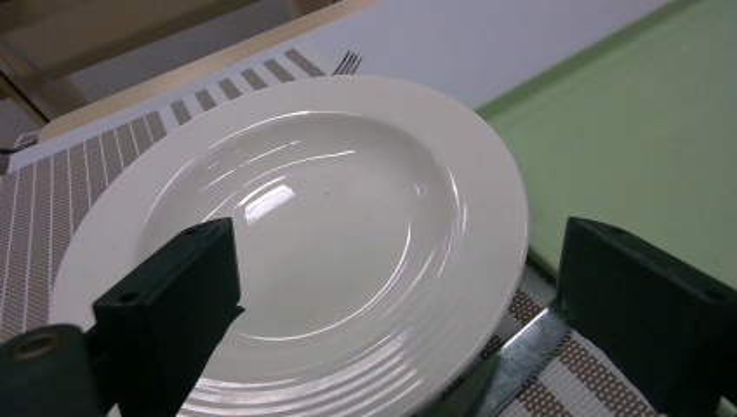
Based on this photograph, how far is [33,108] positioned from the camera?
1288mm

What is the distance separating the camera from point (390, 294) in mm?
171

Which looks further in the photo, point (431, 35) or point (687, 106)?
point (431, 35)

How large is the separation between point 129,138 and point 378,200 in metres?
0.227

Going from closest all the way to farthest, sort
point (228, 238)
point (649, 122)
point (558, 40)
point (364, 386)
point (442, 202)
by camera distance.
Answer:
point (228, 238)
point (364, 386)
point (442, 202)
point (649, 122)
point (558, 40)

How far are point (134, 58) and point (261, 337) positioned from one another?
177.9 centimetres

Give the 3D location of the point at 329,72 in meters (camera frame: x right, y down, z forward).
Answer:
(-0.034, -0.120, 0.331)

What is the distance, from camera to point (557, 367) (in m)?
0.145

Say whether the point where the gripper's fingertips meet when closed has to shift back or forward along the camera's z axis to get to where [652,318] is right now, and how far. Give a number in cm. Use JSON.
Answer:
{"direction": "back", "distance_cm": 4.8}

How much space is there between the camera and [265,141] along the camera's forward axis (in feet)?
0.792

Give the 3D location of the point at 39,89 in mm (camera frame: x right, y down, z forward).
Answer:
(-1158, -420, 1316)

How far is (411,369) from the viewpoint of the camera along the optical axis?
13.1 cm

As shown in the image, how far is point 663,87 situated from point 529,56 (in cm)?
9.8

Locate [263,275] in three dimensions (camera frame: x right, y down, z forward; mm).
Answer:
(-53, 33, 189)

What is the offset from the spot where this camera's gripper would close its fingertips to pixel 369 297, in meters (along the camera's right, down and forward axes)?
(-0.009, 0.033, 0.058)

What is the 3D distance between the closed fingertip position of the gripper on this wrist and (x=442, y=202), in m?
0.077

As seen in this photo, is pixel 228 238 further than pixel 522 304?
No

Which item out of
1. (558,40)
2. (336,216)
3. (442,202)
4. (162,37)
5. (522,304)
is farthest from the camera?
(162,37)

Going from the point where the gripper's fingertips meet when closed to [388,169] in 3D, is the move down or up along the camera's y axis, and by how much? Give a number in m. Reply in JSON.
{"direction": "up", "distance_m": 0.030}

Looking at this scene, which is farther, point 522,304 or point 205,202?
point 205,202

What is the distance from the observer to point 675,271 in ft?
0.208

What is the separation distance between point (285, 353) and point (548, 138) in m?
0.200

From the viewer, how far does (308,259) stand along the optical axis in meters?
0.193

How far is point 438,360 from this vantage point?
13.0 cm

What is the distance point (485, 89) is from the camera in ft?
0.936

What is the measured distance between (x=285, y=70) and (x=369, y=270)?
238 millimetres

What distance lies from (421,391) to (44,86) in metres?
1.752
